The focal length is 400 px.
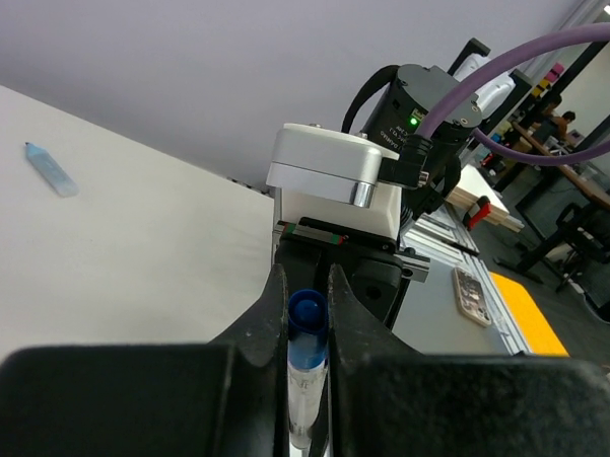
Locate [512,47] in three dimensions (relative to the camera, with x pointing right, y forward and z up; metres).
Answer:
(0.354, 0.663, 0.311)

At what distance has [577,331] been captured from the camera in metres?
3.077

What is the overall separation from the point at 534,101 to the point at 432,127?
195.87 inches

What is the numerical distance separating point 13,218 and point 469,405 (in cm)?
53.7

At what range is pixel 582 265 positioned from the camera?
3776 millimetres

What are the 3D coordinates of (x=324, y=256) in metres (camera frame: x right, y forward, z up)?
(0.009, 0.191, -0.014)

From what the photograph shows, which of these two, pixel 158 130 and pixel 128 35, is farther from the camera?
pixel 158 130

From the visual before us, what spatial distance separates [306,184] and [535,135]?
4320mm

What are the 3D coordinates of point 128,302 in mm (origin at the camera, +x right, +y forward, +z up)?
(-196, 444, -82)

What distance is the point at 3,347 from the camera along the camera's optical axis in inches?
13.87

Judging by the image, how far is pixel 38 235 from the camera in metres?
0.447

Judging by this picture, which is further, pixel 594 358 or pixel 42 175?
pixel 594 358

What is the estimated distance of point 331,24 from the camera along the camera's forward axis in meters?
0.628

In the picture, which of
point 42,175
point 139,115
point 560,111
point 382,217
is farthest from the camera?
point 560,111

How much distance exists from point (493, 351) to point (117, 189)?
2.310 ft

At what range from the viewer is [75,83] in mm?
666

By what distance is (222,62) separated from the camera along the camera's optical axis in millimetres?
657

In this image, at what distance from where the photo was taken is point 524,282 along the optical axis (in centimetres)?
329.7

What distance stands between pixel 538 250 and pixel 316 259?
12.746 feet

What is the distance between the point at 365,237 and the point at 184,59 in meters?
0.585

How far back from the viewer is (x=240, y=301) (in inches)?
20.69

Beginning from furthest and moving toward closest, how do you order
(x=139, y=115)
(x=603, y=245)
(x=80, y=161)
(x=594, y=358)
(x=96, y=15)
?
(x=603, y=245) > (x=594, y=358) > (x=139, y=115) > (x=96, y=15) > (x=80, y=161)

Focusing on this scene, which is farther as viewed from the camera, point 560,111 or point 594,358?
point 560,111
